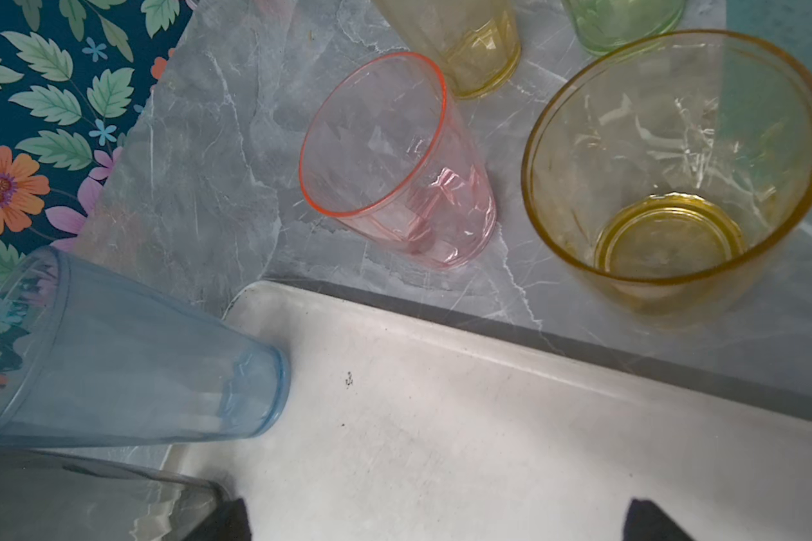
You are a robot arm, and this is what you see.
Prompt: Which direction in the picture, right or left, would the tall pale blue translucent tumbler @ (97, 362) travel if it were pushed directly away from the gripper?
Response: Left

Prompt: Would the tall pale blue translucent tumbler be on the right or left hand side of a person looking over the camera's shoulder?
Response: Left

